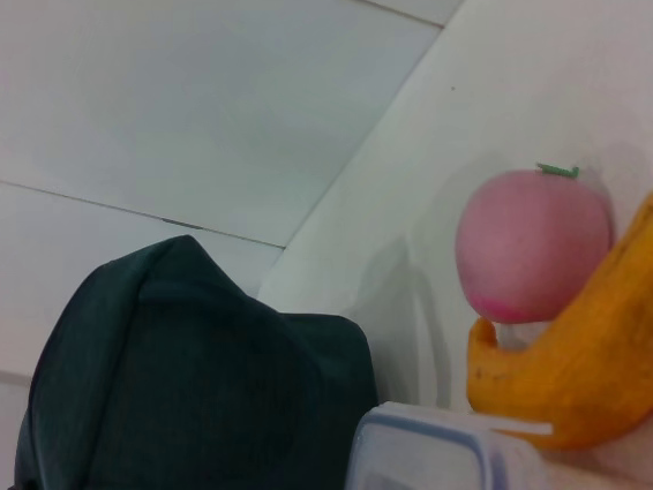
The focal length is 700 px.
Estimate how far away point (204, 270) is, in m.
0.380
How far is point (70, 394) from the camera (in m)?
0.326
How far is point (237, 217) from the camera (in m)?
0.731
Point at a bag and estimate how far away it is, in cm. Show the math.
Pixel: (192, 375)
Opposite edges: (38, 362), (370, 362)
Span in the image = 370 − 38 = 332 px
Physical span ≈ 17.9 cm
Depth = focal length × physical span ÷ span in the image = 700 × 17.9 ÷ 332 = 37.7 cm
